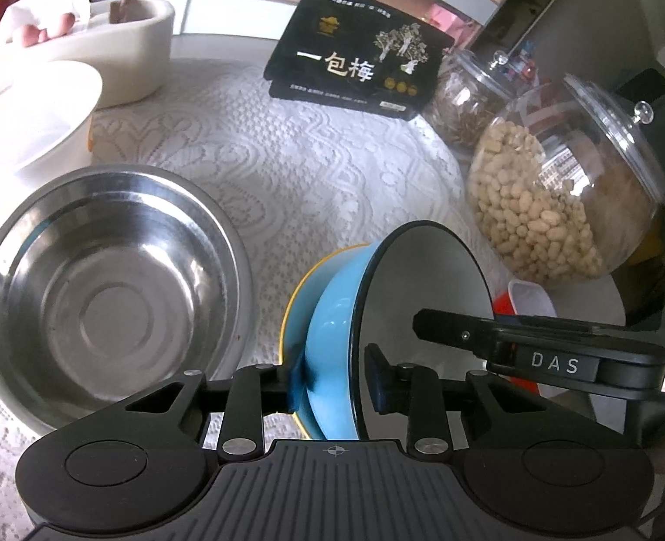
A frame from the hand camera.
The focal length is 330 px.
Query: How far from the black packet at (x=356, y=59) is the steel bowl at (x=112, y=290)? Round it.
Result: Roughly 0.38m
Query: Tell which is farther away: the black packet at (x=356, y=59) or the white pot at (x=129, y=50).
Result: The black packet
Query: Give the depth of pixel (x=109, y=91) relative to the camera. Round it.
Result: Roughly 0.24m
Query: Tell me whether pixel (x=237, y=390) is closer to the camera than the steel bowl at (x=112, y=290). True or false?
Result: True
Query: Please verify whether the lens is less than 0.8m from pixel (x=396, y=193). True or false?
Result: True
